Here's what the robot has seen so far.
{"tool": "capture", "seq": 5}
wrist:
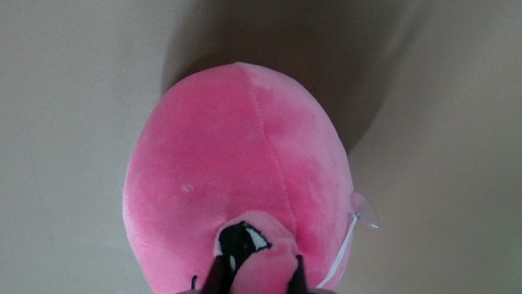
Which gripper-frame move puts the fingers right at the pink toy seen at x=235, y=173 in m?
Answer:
left: 0.012, then up: 0.046, then forward: 0.012
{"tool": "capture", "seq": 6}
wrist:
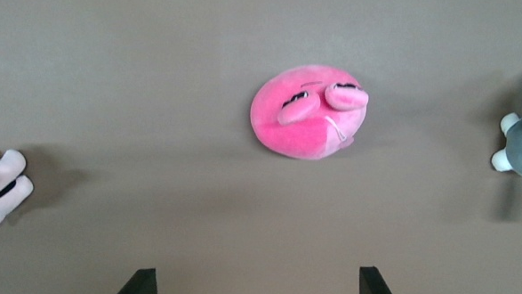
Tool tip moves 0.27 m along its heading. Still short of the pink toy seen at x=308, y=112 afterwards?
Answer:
yes
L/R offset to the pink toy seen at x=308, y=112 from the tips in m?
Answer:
right: 0.053
